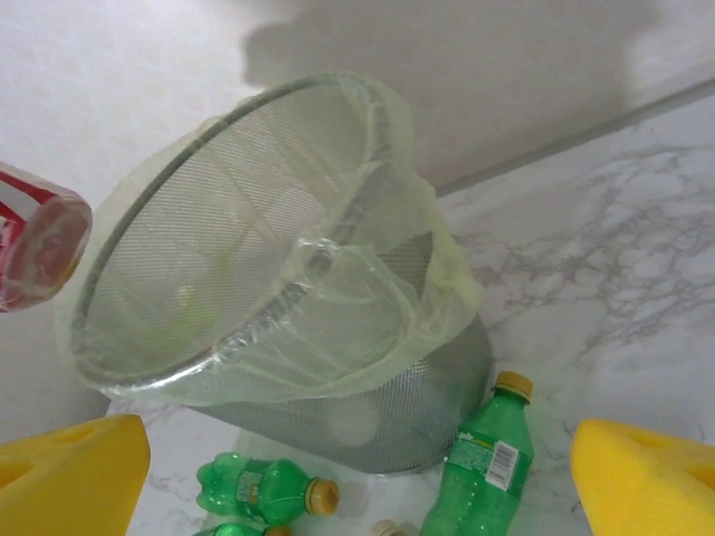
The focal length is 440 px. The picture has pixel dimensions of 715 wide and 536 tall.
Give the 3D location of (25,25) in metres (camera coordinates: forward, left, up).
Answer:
(0.481, 0.365, 0.271)

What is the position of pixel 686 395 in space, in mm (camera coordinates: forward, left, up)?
(338, -256, -96)

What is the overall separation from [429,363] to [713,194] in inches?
13.17

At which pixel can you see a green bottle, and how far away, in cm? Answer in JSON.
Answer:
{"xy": [483, 463], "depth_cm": 32.9}

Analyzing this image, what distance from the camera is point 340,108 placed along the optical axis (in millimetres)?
340

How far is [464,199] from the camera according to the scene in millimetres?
586

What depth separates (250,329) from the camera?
200 millimetres

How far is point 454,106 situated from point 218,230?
1.065ft

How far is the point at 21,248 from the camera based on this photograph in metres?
0.182

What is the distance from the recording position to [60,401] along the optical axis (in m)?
0.735

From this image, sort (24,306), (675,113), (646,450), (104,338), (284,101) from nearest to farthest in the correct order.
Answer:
1. (646,450)
2. (24,306)
3. (104,338)
4. (284,101)
5. (675,113)

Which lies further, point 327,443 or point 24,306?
point 327,443

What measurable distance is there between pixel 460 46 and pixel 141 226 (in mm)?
383

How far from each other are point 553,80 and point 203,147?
0.403 m

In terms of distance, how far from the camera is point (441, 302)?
11.24 inches

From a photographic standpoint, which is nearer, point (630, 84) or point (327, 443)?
point (327, 443)

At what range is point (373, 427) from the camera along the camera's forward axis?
1.057ft

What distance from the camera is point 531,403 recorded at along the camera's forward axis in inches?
15.51
